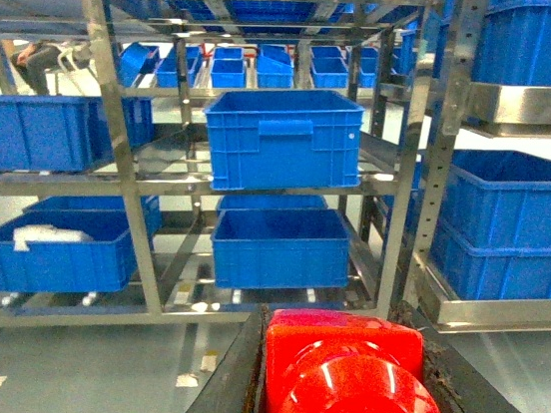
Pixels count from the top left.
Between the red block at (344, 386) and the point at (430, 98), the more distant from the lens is the point at (430, 98).
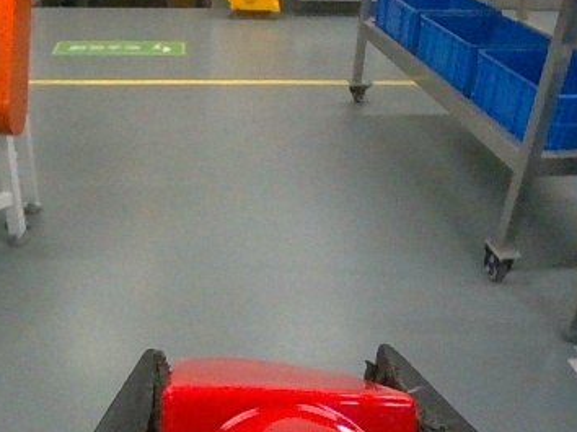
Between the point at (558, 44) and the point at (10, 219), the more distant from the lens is the point at (10, 219).
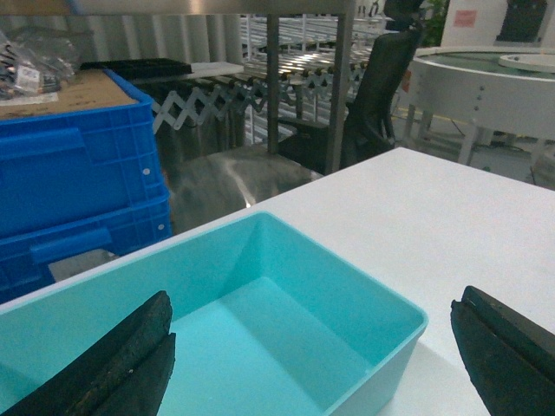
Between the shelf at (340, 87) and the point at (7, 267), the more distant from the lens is the shelf at (340, 87).
